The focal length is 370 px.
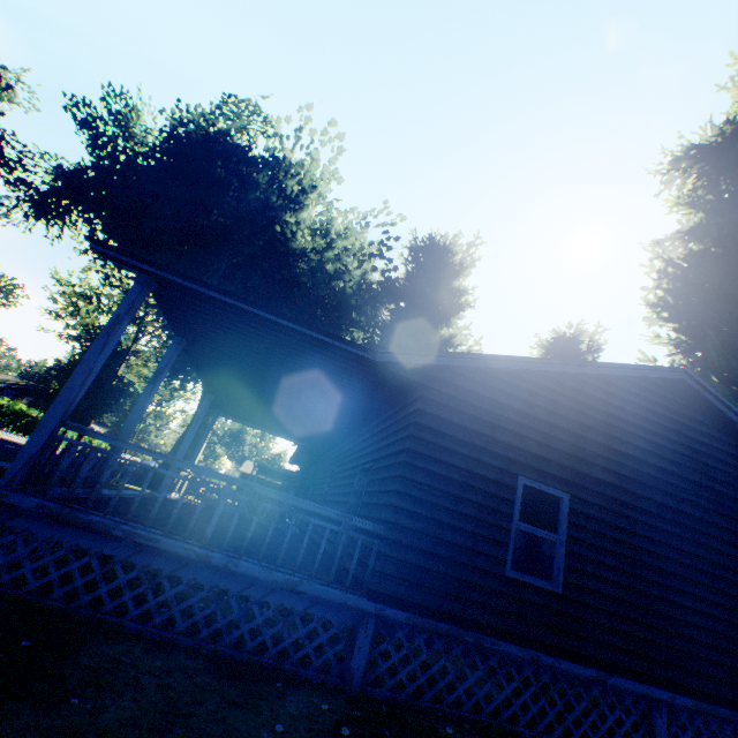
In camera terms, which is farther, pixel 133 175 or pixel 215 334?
pixel 133 175

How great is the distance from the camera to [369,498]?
23.4ft

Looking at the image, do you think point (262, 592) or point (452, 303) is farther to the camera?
point (452, 303)

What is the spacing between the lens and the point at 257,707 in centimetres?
383

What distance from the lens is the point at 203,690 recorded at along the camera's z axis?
3.82 metres

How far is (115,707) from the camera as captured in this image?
3.14m

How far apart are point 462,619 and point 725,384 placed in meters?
11.6

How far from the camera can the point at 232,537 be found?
7648 millimetres

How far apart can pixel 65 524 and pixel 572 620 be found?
7.51 meters

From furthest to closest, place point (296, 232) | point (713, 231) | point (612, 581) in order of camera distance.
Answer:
point (296, 232)
point (713, 231)
point (612, 581)

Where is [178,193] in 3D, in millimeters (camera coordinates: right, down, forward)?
(-11208, -10328, 21672)

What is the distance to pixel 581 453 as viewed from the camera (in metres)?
6.95

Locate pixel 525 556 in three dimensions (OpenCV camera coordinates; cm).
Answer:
(694, 832, 1639)

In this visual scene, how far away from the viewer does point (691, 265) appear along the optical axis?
521 inches

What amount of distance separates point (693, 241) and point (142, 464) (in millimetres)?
22025

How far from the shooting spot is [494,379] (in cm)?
696

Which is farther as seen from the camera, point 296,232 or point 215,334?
point 296,232

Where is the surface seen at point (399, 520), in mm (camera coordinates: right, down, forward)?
(472, 2344, 5703)

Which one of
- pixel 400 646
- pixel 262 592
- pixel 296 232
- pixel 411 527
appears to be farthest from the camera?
pixel 296 232

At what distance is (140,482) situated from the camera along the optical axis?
88.4 ft

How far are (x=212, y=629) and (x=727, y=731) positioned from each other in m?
8.41

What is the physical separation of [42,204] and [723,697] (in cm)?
3806

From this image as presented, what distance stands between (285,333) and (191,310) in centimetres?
183
